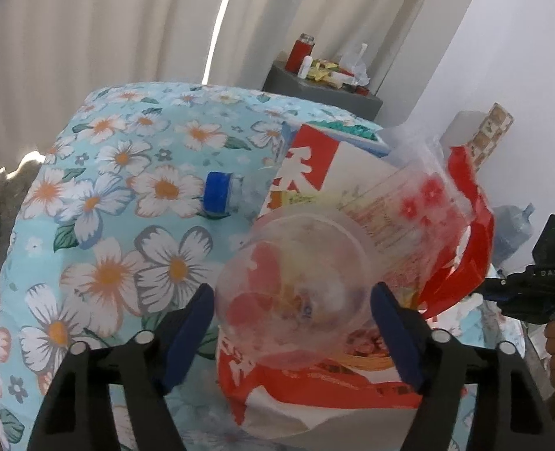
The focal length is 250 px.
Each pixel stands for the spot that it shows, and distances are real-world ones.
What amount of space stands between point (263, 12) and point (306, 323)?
3.626 ft

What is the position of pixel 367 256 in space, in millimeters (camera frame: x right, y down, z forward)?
(46, 16, 123)

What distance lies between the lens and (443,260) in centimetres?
13.9

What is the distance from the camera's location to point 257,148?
281 mm

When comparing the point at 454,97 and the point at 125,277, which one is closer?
the point at 125,277

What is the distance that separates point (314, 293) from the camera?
0.370 feet

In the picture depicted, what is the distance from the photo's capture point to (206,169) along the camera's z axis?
231 mm

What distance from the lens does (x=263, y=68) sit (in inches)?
36.89

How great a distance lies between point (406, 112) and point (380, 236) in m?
1.345

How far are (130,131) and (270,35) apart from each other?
90.9 centimetres

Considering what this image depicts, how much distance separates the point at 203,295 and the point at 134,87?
1.290 feet

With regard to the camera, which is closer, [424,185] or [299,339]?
[299,339]

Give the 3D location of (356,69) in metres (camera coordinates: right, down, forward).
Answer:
(0.410, -0.836, 1.123)

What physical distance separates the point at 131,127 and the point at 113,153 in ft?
0.181

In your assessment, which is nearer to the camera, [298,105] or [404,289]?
[404,289]

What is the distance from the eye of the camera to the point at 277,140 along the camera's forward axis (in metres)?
0.303

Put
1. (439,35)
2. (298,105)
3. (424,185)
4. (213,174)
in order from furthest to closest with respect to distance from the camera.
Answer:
(439,35) → (298,105) → (213,174) → (424,185)

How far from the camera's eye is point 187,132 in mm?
264

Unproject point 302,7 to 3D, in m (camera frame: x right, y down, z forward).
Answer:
(0.096, -1.017, 0.851)

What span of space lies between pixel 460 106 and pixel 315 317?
1.856 metres

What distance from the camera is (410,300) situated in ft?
0.479

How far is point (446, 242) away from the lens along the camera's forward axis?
13.4 cm

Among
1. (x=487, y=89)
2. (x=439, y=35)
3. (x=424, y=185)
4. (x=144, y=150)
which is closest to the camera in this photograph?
(x=424, y=185)
